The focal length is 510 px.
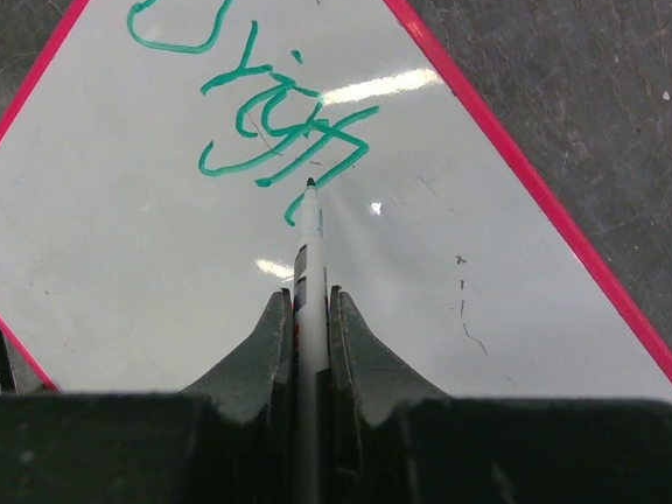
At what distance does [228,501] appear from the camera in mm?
38

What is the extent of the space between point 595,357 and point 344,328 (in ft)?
0.42

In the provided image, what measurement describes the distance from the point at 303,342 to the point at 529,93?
0.38 metres

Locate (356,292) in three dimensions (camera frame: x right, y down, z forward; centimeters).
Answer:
(0.8, 1.7, 21.3)

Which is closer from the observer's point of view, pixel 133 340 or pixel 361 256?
pixel 361 256

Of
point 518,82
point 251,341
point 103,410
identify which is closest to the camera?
point 103,410

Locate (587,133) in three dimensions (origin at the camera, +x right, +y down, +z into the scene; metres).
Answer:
(0.208, -0.098, 0.422)

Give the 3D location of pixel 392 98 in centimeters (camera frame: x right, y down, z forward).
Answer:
(2.0, -5.5, 18.0)

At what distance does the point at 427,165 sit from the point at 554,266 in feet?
0.19

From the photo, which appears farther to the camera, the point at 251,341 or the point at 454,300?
the point at 454,300

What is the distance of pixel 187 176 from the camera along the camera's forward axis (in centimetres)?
22.1

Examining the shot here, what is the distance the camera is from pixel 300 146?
0.20 m

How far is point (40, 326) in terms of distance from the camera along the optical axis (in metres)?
0.29

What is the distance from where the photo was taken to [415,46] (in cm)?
17.1

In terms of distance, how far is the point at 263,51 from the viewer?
188mm

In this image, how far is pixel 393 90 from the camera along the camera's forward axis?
7.03 inches

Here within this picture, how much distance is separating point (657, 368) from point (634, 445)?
0.18 metres

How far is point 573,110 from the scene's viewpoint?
1.380 ft

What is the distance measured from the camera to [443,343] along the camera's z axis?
0.678 ft

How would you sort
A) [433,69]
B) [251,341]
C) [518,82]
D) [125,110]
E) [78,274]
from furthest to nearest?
[518,82] > [78,274] > [125,110] > [433,69] > [251,341]

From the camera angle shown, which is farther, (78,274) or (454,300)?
(78,274)

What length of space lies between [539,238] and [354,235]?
0.07m

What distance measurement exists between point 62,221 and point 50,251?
0.02 meters
